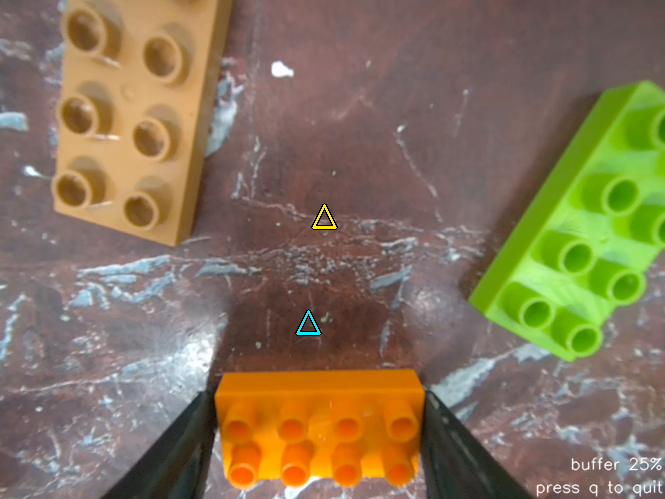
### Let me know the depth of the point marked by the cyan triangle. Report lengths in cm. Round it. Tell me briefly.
I'd estimate 9 centimetres.

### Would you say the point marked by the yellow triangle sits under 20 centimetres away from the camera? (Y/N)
Y.

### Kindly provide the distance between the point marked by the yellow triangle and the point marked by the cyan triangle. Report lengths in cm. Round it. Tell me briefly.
Around 3 centimetres, point to point.

